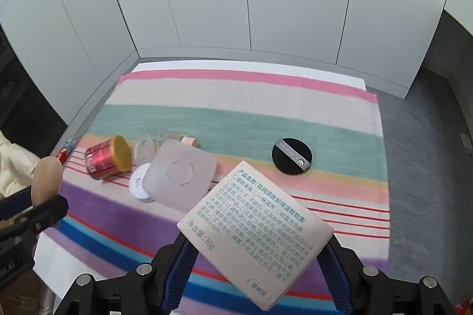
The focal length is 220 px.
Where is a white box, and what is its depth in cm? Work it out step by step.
Position in the image: (254, 234)
Edge pixels: (219, 272), (288, 194)
Span in pixels = √((288 - 219)² + (272 - 194)²) = 104 px
True span ≈ 4.4 cm
Distance = focal length × true span / span in pixels = 220 × 4.4 / 104 = 9.3 cm
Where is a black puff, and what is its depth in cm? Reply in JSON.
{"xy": [292, 155], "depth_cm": 29.7}
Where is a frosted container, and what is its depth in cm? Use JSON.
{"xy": [181, 180], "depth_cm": 26.7}
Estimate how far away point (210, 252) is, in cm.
8.5
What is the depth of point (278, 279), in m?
0.080
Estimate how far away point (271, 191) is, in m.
0.097
